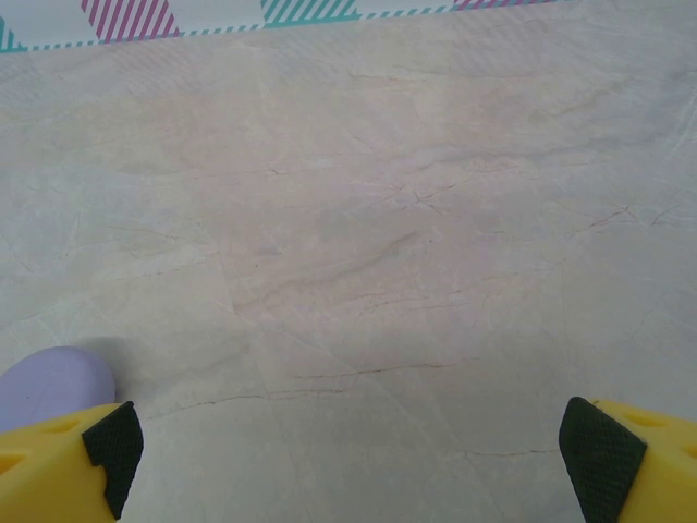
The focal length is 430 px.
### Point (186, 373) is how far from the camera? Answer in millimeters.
181mm

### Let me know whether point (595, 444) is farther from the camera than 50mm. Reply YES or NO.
YES

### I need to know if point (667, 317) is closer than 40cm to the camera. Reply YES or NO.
YES

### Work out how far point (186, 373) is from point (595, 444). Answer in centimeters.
15.3cm

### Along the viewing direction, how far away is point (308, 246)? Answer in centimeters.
21.6cm

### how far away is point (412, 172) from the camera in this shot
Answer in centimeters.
24.0cm

